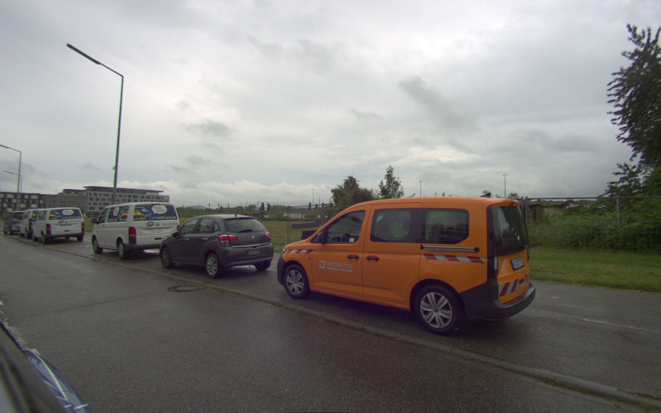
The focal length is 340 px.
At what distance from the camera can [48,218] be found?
19.0 meters

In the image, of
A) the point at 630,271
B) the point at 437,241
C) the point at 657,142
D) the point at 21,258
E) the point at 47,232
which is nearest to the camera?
the point at 437,241

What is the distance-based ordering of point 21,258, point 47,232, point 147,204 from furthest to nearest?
point 47,232 > point 21,258 > point 147,204

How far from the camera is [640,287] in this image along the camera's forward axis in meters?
6.69

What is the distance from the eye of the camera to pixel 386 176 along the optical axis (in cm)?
2444

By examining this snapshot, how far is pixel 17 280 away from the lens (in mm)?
8065

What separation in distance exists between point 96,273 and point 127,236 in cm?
260

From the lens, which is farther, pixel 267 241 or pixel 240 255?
pixel 267 241

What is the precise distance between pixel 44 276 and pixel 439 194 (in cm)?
965

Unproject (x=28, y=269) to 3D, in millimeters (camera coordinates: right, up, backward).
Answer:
(-8532, -1788, -9865)

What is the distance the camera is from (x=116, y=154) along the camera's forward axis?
17061 mm

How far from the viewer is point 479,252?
4029 millimetres

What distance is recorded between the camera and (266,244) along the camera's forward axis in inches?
349

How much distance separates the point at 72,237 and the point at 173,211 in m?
11.2

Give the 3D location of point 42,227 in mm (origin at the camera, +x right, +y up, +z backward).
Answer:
(-15736, -1188, -19109)

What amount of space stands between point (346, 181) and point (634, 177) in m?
43.9

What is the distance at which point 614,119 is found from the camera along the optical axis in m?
21.2

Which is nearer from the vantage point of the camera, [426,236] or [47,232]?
[426,236]

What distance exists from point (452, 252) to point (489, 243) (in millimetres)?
457

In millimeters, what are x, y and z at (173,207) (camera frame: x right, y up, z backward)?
(-5701, -78, -12894)

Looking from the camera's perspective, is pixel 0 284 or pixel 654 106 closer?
pixel 0 284

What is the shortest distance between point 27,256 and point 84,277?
7.99m

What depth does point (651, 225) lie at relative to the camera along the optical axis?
41.0 ft
